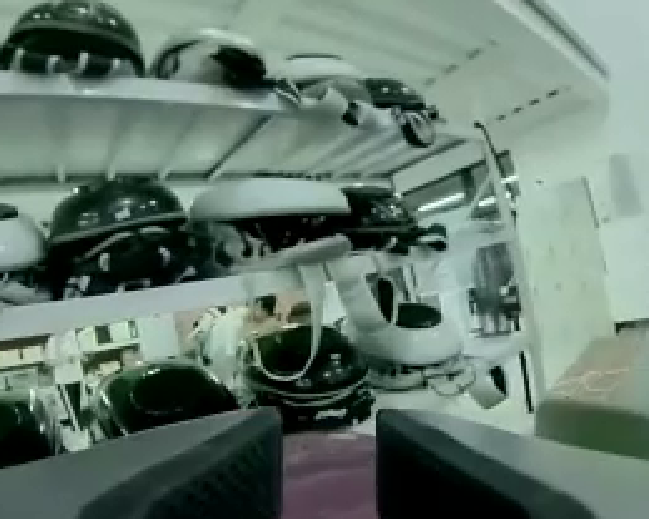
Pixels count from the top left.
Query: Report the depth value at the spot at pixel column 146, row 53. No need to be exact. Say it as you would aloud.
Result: one hundred ninety-one centimetres
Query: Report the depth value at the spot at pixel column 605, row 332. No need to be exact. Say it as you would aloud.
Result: three hundred thirty-five centimetres
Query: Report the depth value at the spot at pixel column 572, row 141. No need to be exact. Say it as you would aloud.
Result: three hundred seventy-three centimetres
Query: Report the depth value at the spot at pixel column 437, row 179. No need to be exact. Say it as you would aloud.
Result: five hundred eighty-two centimetres
